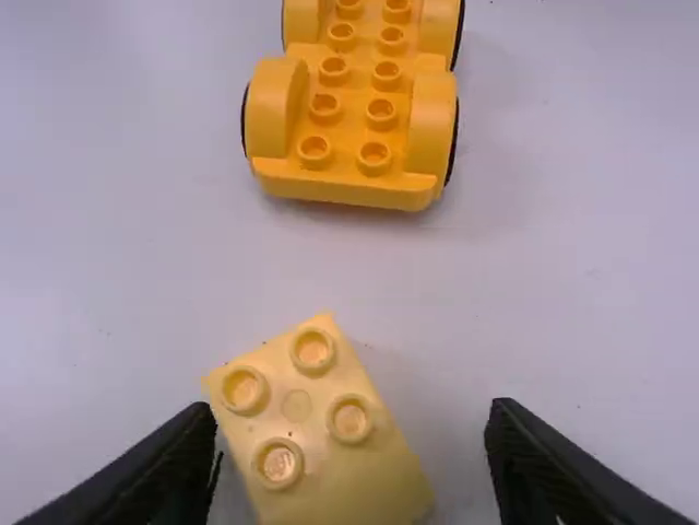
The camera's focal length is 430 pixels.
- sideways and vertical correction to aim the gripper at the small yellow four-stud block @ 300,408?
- Adjust 1.1 cm to the left and 0.7 cm up.
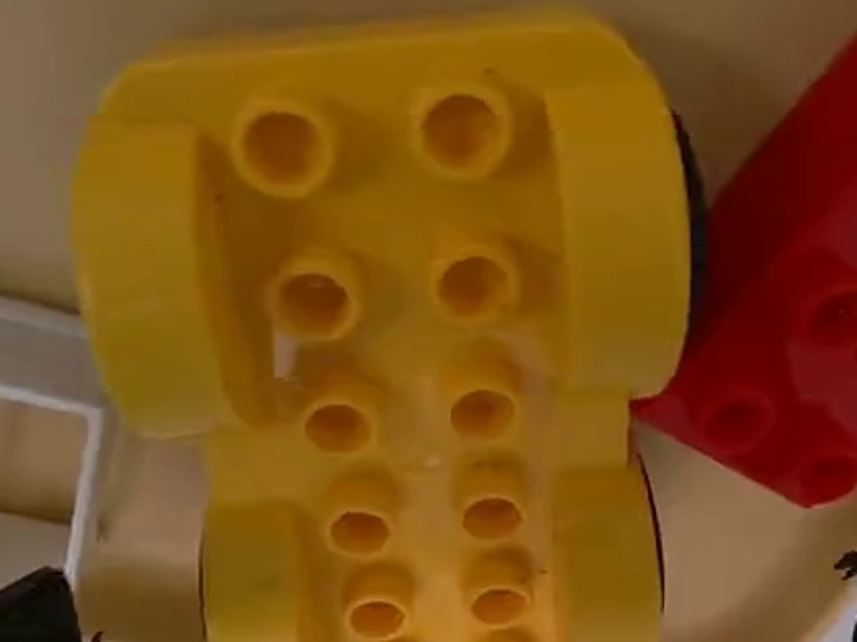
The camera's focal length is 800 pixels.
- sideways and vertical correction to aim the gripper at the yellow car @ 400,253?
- Adjust 0.7 cm to the left and 4.4 cm up.
